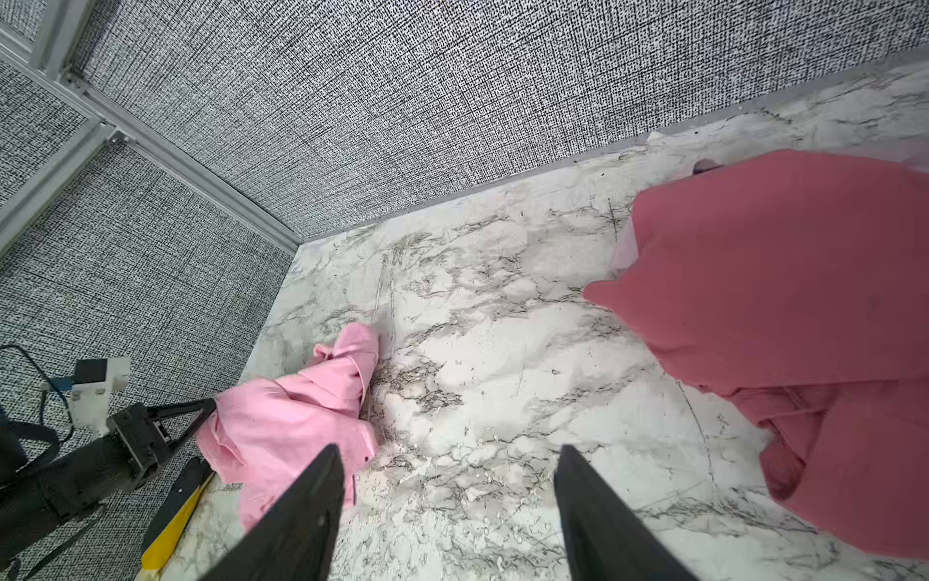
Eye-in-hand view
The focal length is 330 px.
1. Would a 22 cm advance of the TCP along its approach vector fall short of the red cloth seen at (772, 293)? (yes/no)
No
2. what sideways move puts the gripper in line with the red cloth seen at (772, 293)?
Right 19.8 cm
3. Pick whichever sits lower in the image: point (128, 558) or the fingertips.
Point (128, 558)
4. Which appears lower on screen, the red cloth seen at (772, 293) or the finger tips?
The finger tips
